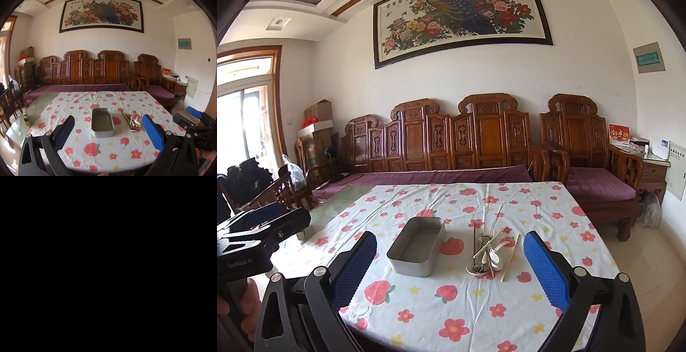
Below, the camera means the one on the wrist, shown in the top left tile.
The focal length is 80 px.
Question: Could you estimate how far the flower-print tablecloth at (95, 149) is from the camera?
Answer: Roughly 330mm.

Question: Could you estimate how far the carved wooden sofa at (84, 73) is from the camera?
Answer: Roughly 1519mm.

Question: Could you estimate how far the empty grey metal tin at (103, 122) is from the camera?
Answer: Roughly 510mm.

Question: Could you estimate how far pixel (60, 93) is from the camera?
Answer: Roughly 873mm.

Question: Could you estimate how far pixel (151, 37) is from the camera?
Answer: Roughly 1377mm.

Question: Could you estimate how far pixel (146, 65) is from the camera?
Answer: Roughly 1556mm.

